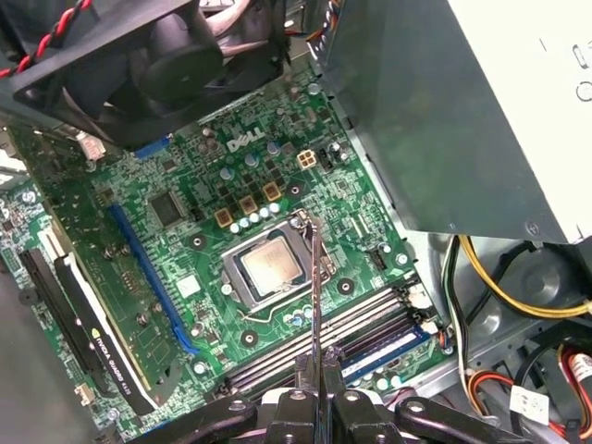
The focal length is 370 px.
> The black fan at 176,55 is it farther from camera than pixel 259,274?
no
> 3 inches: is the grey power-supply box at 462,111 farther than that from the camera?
yes
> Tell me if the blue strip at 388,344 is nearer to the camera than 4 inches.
no
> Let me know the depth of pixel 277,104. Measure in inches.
9.9 inches
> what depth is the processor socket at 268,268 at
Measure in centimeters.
24.6 centimeters
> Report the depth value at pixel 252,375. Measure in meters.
0.251 meters
